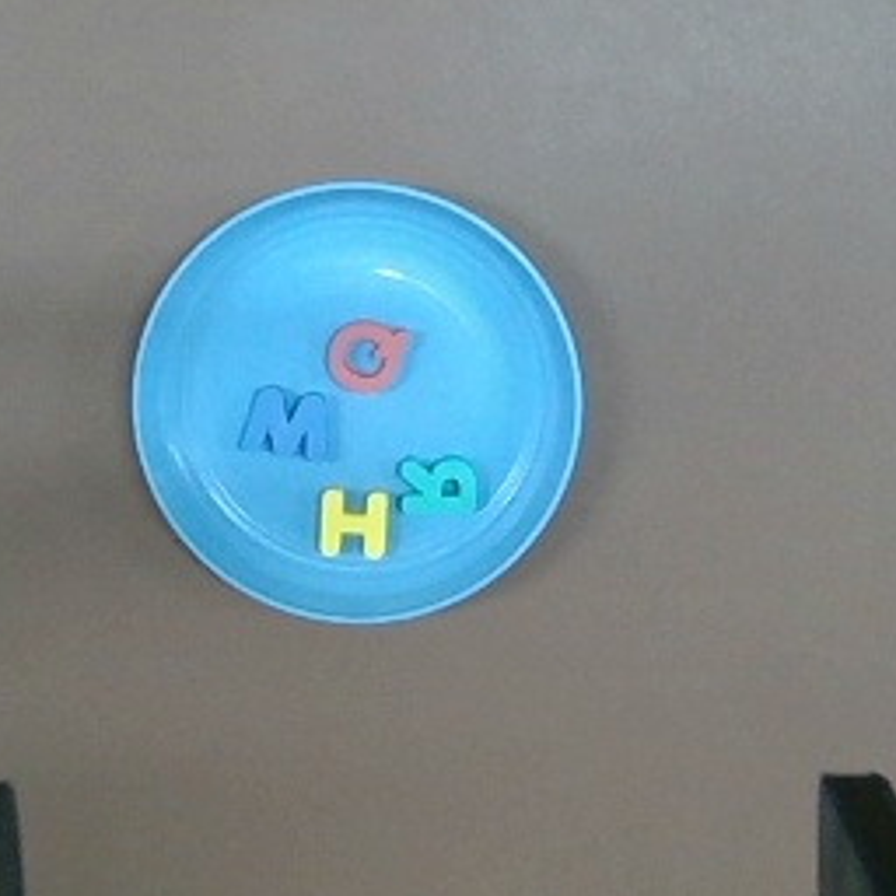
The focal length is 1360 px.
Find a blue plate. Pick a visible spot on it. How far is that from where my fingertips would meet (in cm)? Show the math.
Where the fingertips would meet: pixel (423, 796), depth ~ 16.4 cm
Blue plate: pixel (358, 369), depth ~ 60.9 cm
Forward = object depth - fingertip depth = 60.9 - 16.4 = 44.5 cm
Right of the fingertips ~ -5.8 cm
Down from the fingertips ~ -3.0 cm
Total distance = sqrt(forward**2 + right**2 + down**2) = sqrt(44.5**2 + (-5.8)**2 + (-3.0)**2) = 45.0 cm
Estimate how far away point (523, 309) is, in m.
0.600
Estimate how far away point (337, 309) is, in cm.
60.7
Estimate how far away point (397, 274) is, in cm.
60.5
